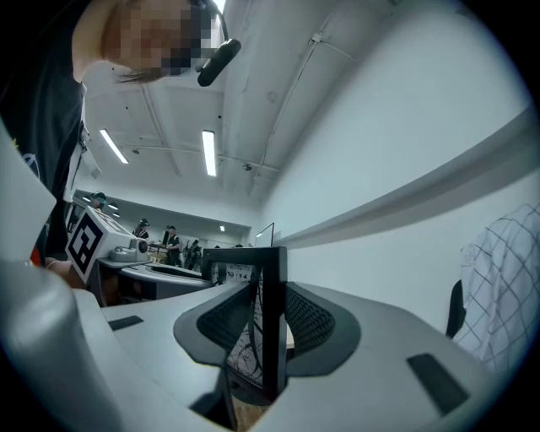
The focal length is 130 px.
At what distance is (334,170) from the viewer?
0.910 meters

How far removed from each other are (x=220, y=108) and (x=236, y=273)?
235.7 cm

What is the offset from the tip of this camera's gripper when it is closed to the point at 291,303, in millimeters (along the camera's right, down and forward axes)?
(27, 14, -16)

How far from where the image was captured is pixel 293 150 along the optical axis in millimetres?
1938

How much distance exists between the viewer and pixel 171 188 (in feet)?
10.728

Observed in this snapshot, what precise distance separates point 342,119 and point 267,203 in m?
2.474

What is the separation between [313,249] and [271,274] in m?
1.329

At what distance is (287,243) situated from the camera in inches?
79.39

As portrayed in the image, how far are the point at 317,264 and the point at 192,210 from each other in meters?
3.597

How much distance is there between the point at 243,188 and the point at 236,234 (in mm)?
1587

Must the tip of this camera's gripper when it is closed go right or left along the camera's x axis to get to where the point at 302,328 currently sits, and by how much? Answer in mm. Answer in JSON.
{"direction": "right", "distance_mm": 33}

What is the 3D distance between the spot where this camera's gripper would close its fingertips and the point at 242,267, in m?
0.019

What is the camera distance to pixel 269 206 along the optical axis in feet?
9.429

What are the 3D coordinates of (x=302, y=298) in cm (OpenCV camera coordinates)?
(2.4, 5.4, 7.8)

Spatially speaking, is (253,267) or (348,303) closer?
(348,303)

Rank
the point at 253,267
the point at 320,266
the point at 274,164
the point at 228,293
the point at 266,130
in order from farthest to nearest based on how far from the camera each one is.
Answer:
the point at 274,164 > the point at 266,130 > the point at 320,266 > the point at 253,267 > the point at 228,293

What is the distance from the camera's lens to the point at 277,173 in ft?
9.053

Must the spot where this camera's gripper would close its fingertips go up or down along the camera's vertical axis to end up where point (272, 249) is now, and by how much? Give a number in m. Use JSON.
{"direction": "up", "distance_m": 0.029}

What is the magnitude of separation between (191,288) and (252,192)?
370.6 centimetres

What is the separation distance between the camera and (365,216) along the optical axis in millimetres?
736

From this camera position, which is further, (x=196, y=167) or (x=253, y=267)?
(x=196, y=167)

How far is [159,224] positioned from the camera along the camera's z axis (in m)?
3.524

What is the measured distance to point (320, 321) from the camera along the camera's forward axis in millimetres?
61

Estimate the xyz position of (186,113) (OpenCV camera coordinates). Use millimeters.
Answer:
(-1360, -1789, 1529)

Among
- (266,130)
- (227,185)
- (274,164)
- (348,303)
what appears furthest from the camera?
(227,185)

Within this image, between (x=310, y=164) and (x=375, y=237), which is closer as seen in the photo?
(x=375, y=237)

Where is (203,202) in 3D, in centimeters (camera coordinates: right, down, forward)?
(-190.8, -51.7, 356.2)
